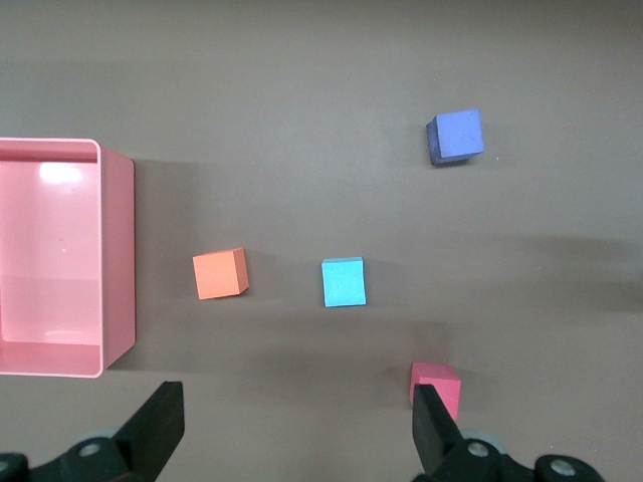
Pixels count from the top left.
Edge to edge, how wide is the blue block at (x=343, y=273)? 5.6 cm
